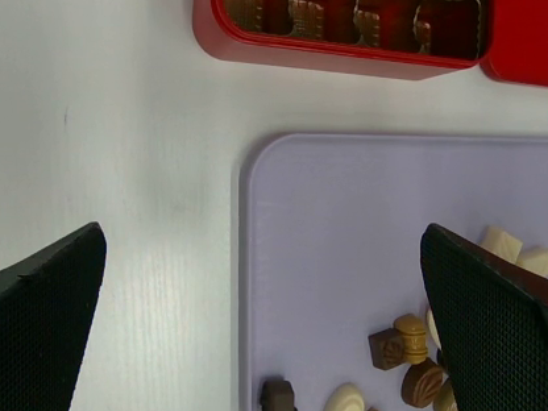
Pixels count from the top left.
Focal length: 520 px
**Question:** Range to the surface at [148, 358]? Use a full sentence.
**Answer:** From the viewpoint of this photo, the surface at [148, 358] is 32.3 cm away.

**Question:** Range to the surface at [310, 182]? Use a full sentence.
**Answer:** From the viewpoint of this photo, the surface at [310, 182] is 34.8 cm away.

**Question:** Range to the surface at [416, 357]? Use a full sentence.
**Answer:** From the viewpoint of this photo, the surface at [416, 357] is 37.0 cm away.

